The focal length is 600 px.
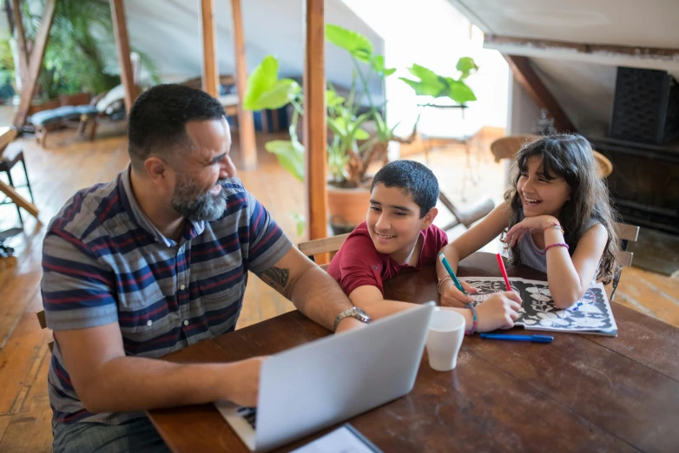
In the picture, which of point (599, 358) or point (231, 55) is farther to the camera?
point (231, 55)

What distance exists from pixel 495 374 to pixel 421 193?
58cm

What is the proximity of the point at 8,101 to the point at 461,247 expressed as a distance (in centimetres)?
881

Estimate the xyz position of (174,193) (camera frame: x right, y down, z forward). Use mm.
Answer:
(-357, -72, 1291)

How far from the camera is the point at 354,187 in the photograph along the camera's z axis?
382 cm

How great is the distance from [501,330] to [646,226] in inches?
120

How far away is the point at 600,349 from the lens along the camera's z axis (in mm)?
1258

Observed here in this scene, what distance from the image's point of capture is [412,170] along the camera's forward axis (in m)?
1.62

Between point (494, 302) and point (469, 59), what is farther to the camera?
point (469, 59)

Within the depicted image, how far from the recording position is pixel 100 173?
576cm

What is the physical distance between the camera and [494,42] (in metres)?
3.73

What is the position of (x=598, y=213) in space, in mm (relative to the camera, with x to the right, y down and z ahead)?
(737, -36, 1701)

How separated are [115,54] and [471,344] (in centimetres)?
809

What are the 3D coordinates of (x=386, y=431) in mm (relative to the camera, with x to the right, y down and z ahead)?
(80, 347, 1012)

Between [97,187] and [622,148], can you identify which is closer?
[97,187]

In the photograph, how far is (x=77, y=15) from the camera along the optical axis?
7488 millimetres

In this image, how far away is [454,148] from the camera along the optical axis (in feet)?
20.8

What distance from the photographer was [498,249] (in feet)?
12.0

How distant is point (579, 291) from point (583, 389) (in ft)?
1.26

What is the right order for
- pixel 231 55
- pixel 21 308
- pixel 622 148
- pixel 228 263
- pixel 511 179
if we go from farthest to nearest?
pixel 231 55
pixel 622 148
pixel 21 308
pixel 511 179
pixel 228 263

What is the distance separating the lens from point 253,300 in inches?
125

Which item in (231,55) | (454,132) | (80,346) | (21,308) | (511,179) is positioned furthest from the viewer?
(231,55)

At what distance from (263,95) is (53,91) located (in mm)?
5545
